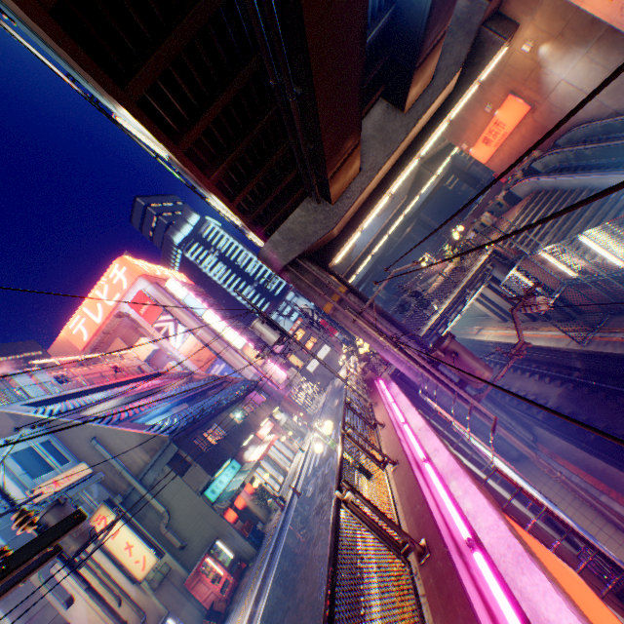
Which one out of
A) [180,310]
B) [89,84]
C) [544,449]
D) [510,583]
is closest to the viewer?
[510,583]

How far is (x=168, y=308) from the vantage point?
132 ft

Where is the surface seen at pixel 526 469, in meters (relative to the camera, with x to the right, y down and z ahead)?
(9.10, 6.70, 13.27)

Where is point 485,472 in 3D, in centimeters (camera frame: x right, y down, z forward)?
(574, 532, 1035)

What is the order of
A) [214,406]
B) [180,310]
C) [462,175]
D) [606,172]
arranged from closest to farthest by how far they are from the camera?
[606,172] → [214,406] → [180,310] → [462,175]

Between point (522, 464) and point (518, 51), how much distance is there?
2093 cm

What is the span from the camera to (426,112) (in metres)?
14.6

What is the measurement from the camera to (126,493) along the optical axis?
1692cm

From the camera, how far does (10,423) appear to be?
18.1 m

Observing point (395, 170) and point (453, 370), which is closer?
point (453, 370)

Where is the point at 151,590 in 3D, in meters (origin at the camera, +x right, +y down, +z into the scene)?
(-6.66, 11.56, 12.96)

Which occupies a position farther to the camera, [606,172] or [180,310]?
[180,310]

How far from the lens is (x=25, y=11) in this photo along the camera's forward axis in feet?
13.3

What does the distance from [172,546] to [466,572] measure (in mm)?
18674

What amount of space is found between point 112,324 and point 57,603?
1309 inches

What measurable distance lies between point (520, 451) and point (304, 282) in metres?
12.3

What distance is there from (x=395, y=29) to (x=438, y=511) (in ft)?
48.7

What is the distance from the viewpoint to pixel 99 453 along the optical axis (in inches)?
682

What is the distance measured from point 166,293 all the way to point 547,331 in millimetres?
40074

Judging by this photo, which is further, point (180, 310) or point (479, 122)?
point (180, 310)

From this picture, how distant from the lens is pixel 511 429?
1378 centimetres

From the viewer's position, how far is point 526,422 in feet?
48.5

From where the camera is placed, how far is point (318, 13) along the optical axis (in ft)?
20.2
